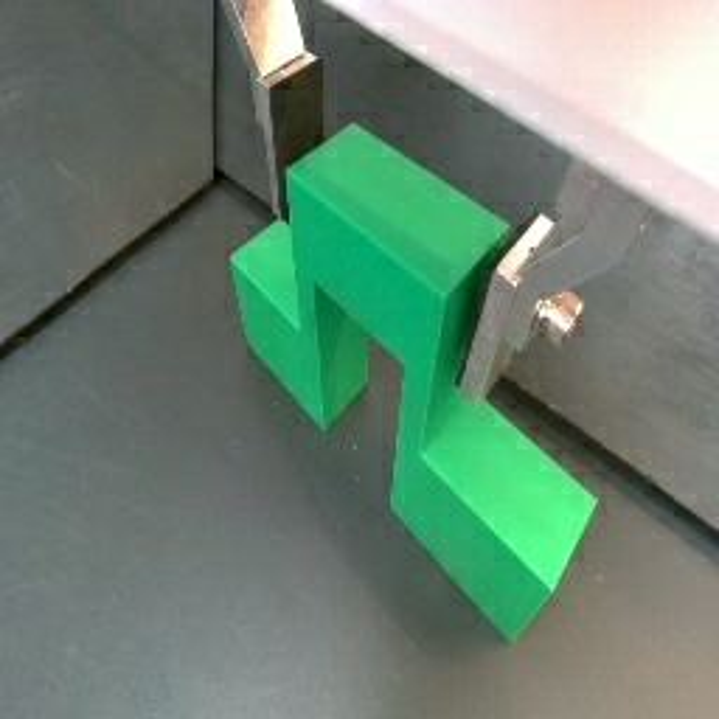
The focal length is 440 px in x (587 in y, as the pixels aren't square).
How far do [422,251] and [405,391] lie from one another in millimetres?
37

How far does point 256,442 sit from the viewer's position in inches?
8.09

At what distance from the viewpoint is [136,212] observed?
0.878 ft

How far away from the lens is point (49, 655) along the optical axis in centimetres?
16.2

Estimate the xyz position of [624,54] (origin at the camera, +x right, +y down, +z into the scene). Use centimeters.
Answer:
(3.8, -3.2, 6.0)

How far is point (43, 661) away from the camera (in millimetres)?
161

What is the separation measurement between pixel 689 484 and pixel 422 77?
0.19 meters

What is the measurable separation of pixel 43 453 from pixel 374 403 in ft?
0.51

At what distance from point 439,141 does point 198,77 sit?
6.76 inches

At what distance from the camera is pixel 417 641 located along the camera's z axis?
16.4 cm

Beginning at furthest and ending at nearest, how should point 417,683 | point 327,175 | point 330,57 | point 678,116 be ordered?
point 330,57, point 417,683, point 327,175, point 678,116

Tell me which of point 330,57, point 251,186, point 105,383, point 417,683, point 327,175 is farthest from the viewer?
point 251,186

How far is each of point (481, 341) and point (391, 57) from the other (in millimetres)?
171

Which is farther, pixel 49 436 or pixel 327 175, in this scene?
pixel 49 436

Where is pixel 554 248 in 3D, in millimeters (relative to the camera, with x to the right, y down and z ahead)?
(47, -20, 101)

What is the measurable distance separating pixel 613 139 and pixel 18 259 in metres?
0.27

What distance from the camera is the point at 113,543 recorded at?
7.18 inches

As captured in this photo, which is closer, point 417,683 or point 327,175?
point 327,175

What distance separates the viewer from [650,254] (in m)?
0.18

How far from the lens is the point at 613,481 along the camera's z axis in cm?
19.4

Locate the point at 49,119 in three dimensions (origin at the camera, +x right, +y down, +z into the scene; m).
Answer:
(-0.167, -0.101, 0.242)

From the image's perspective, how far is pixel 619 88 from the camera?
0.06 metres

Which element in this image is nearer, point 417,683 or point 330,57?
point 417,683
